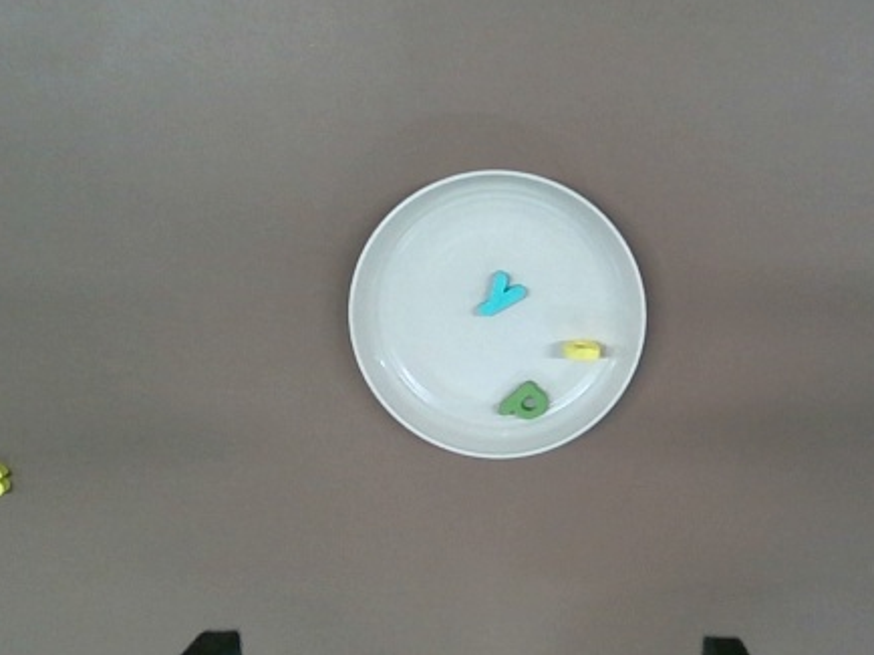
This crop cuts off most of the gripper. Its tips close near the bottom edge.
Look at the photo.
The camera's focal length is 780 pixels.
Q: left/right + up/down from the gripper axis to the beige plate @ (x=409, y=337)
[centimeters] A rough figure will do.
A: 7 cm to the left; 4 cm up
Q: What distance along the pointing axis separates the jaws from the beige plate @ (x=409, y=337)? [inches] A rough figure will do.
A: roughly 15 in
